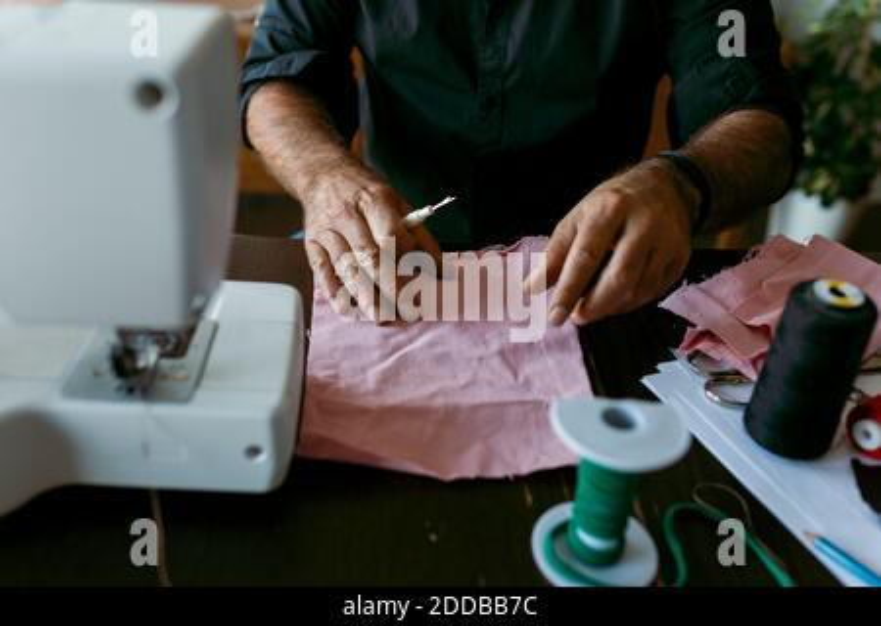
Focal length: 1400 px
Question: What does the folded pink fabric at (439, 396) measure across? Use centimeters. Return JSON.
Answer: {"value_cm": 18}

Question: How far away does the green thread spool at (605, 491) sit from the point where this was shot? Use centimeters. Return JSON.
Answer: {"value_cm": 74}

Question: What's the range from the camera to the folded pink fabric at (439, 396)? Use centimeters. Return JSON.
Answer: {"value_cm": 87}

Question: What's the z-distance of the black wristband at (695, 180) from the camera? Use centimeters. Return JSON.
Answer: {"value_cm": 100}

